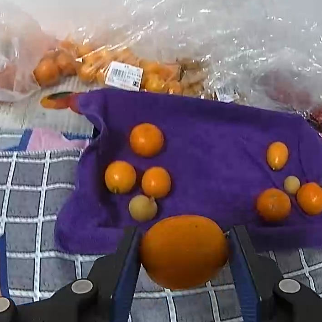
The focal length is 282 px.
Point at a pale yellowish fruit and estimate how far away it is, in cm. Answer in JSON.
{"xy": [142, 208], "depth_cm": 27.1}
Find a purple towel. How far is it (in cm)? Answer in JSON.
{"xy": [211, 137], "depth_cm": 39.6}
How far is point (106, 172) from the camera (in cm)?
28.5
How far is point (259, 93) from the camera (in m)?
0.431
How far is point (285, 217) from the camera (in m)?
0.314
